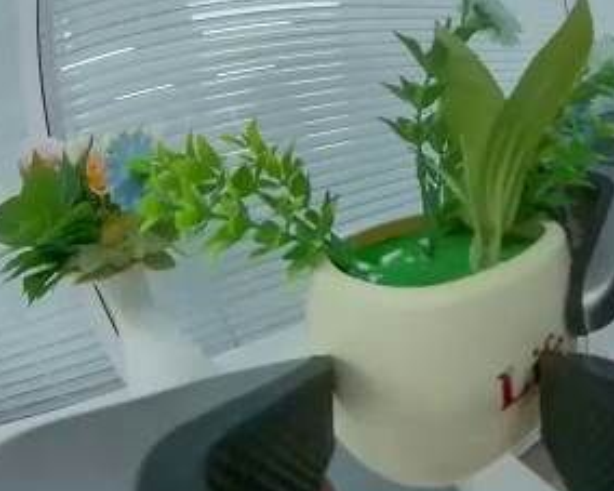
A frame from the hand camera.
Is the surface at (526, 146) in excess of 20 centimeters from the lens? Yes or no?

No

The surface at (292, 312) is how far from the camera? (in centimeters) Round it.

55 centimeters

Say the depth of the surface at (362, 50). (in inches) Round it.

18 inches

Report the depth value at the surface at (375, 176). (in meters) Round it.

0.51 meters

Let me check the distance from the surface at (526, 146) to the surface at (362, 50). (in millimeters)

474 millimeters

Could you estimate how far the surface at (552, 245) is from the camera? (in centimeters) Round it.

7 centimeters

